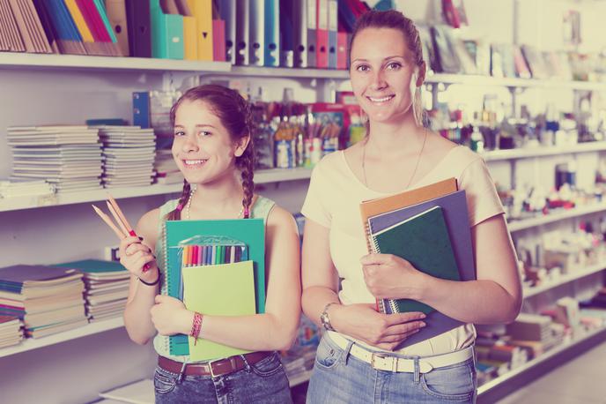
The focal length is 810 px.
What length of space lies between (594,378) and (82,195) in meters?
3.80

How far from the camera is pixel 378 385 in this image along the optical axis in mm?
1583

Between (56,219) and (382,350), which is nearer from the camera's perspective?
(382,350)

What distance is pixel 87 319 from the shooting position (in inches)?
103

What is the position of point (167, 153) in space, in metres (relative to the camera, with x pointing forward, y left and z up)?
(2.89, 0.48, 0.18)

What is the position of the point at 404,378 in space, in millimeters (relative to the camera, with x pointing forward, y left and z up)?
(1564, -198, -343)

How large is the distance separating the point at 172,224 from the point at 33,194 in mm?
935

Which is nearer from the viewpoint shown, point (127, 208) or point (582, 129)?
point (127, 208)

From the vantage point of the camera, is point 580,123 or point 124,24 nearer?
point 124,24

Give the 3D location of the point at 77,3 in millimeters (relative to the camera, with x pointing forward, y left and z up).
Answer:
(2480, 693, 609)

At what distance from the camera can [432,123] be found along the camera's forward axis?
4.32m

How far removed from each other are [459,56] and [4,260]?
114 inches

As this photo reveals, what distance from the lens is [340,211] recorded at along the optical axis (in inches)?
65.1

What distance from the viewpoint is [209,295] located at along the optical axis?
65.6 inches

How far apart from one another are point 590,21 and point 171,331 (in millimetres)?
5816

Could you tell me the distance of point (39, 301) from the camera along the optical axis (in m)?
2.45

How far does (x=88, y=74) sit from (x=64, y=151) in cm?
53

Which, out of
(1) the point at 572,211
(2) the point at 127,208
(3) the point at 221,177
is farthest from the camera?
(1) the point at 572,211

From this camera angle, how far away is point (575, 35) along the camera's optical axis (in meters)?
6.28

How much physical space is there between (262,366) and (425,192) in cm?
54

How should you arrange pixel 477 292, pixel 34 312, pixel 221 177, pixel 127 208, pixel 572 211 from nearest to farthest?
pixel 477 292 → pixel 221 177 → pixel 34 312 → pixel 127 208 → pixel 572 211

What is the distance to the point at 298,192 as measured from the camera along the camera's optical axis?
401 centimetres

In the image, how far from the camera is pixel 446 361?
1.57 m
